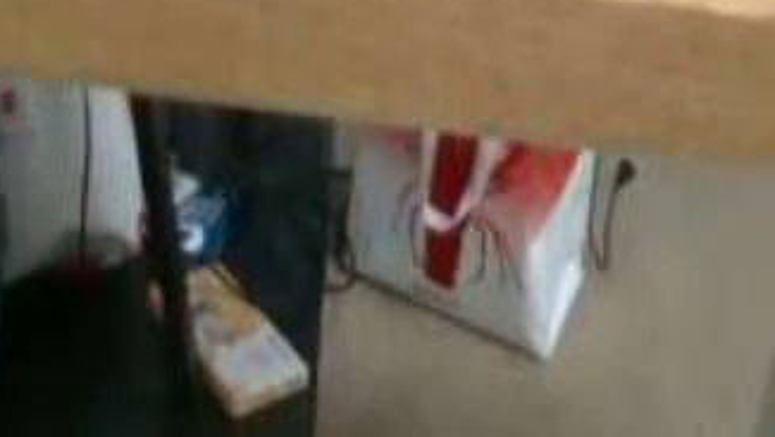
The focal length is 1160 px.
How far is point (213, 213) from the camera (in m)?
1.387
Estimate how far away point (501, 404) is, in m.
1.360
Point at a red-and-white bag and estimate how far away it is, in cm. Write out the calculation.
Position in the image: (482, 232)
Edges: (341, 223), (592, 260)
Size in pixels = sqrt((592 - 341)^2 + (260 - 223)^2) = 254 px
Actual size ≈ 32.9 cm
Depth = focal length * actual size / size in pixels = 1160 * 32.9 / 254 = 150.3 cm
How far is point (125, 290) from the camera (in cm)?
128.1
